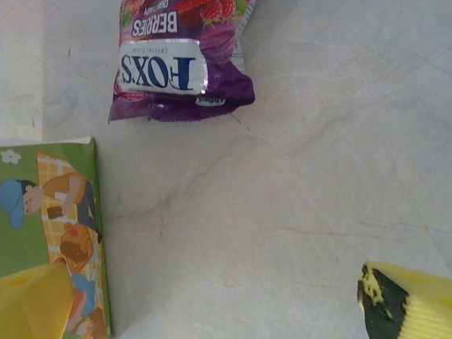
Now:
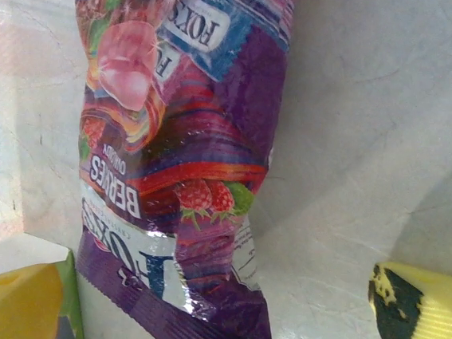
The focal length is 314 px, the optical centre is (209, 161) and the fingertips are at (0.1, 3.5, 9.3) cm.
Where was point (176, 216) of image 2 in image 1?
[199, 27]
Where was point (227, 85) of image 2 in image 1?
out of view
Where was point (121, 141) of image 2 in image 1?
out of view
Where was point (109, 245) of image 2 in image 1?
[145, 77]
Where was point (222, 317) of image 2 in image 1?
[226, 87]
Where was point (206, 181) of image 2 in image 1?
out of view
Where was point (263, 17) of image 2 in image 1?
out of view
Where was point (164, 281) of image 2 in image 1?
[189, 75]
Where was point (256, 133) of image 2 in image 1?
out of view
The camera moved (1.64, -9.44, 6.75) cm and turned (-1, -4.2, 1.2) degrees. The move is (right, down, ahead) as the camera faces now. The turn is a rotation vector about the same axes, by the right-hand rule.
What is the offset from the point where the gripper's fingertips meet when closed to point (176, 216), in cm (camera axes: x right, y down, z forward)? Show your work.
Match in image 1: (199, 27)
Lens distortion: small
Without the rotation = (199, 27) rotated by (1, 4.2, -1.2) degrees = (219, 20)
Shift in y = 20 - 216 = -196 px
Pixels from centre = 20 - 161 = -141 px
Depth = (focal length * move down - pixels from centre * move ahead) / shift = (314 * (-9.44) - (-141) * 6.75) / (-196) = (-2964.16 - (-951.75)) / (-196) = -2012.41 / (-196) = 10.3 cm
Right of the camera = (x - centre x) * depth / focal length = (176 - 209) * 10.3 / 314 = -1.1 cm
Down from the camera = (y - centre y) * depth / focal length = (216 - 161) * 10.3 / 314 = 1.8 cm
Offset = (right, down, depth) - fingertips = (-1.1, 1.8, 10.3) - (0.1, 3.5, 9.3) = (-1.2, -1.7, 1.0) cm
If I closed now, would that point be between the fingertips? no
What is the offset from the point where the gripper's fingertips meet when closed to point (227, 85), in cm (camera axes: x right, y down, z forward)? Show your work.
Match in image 1: out of view, so can't triangulate
Depth ~ 8.1 cm
Right of the camera = (x - centre x) * depth / focal length = (227 - 209) * 8.1 / 314 = 0.5 cm
Down from the camera = (y - centre y) * depth / focal length = (85 - 161) * 8.1 / 314 = -2.0 cm
Offset = (right, down, depth) - fingertips = (0.5, -2.0, 8.1) - (0.1, 3.5, 9.3) = (0.4, -5.5, -1.2) cm
If I closed now, would that point be between the fingertips? no
